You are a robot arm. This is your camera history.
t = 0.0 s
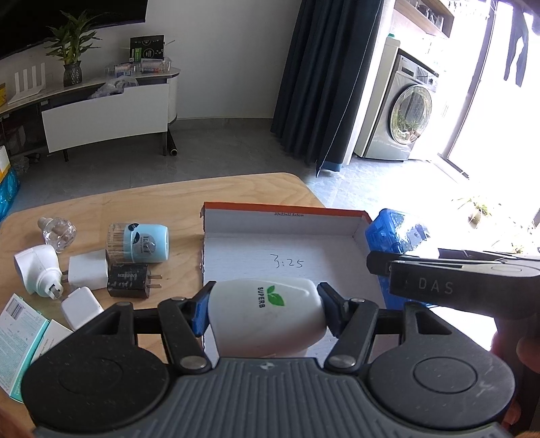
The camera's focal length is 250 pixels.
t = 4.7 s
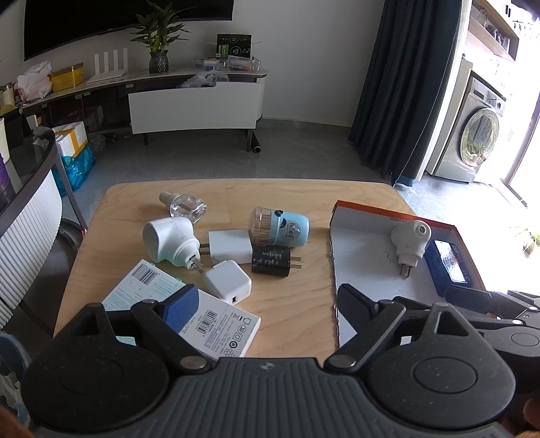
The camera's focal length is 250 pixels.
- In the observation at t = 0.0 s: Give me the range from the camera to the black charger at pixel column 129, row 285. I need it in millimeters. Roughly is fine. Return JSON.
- {"estimate_mm": 223}
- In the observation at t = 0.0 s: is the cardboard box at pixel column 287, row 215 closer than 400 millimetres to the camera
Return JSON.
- {"estimate": true}
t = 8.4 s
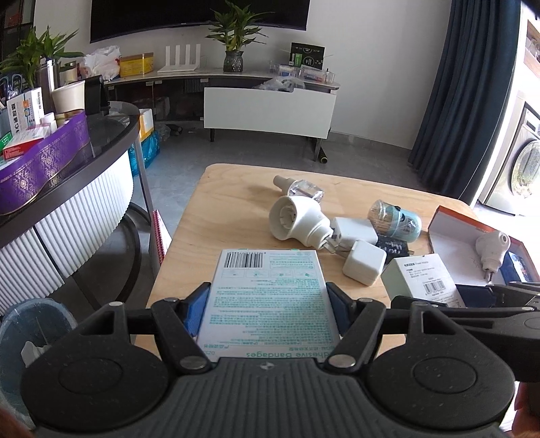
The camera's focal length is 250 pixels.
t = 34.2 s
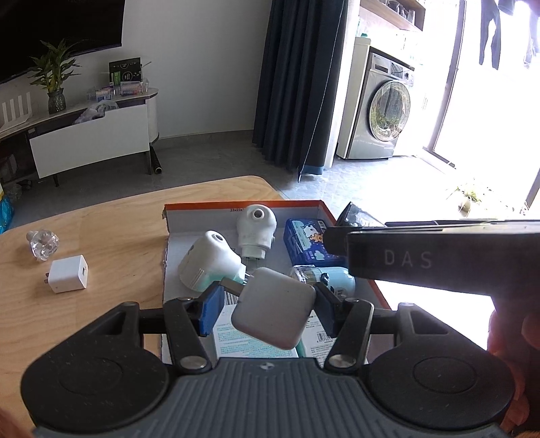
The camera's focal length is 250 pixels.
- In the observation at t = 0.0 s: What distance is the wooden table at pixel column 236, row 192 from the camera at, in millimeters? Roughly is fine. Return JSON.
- {"estimate_mm": 404}
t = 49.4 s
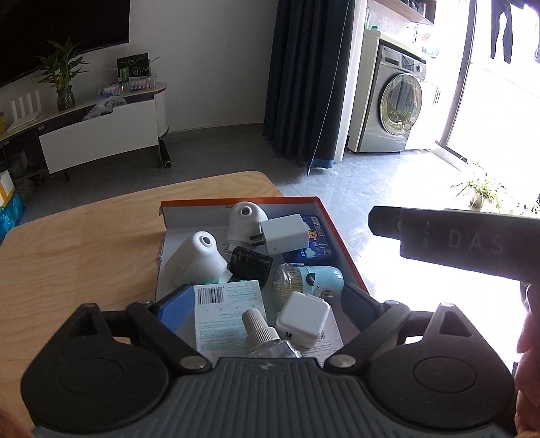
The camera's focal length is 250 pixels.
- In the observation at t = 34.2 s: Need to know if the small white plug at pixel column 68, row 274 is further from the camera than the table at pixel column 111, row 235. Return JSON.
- {"estimate": false}
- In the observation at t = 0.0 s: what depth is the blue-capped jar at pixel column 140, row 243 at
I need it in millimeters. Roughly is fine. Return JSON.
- {"estimate_mm": 243}
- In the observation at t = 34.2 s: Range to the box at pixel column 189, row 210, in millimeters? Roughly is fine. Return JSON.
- {"estimate_mm": 322}
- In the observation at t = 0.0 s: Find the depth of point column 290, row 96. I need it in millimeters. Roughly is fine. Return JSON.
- {"estimate_mm": 1337}
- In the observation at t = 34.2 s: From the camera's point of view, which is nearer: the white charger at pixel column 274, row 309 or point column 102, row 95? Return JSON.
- {"estimate": "white charger at pixel column 274, row 309"}
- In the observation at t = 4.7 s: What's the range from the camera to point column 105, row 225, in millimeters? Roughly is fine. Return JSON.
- {"estimate_mm": 324}
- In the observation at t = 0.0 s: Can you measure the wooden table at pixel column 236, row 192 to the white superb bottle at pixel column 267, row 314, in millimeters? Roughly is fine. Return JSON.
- {"estimate_mm": 313}
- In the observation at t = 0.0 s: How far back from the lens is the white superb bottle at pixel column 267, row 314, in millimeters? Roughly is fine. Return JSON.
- {"estimate_mm": 113}
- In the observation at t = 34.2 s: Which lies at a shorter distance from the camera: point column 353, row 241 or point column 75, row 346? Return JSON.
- {"estimate": "point column 75, row 346"}
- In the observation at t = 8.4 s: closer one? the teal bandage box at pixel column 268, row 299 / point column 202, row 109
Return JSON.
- {"estimate": "teal bandage box at pixel column 268, row 299"}
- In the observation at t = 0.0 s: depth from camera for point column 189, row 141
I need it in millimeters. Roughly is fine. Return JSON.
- {"estimate_mm": 1351}
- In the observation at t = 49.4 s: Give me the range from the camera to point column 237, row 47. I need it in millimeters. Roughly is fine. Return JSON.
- {"estimate_mm": 1231}
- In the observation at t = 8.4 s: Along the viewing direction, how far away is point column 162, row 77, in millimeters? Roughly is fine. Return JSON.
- {"estimate_mm": 1020}
